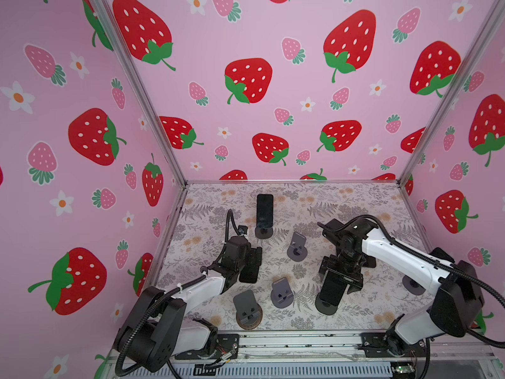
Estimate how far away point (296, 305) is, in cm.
83.9
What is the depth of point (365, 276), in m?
0.909
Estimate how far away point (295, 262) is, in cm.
94.2
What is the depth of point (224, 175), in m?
1.242
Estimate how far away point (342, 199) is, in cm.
116.0
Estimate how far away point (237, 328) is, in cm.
79.4
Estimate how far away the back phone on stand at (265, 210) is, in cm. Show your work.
Endpoints: (265, 194), (265, 227)
Real size ≈ 14.0 cm
Size in the image = 227 - 194 = 33 px
Focal length ≈ 230 px
Distance = focal length × real size / size in the image = 230 × 14.0 / 33 = 97.6 cm
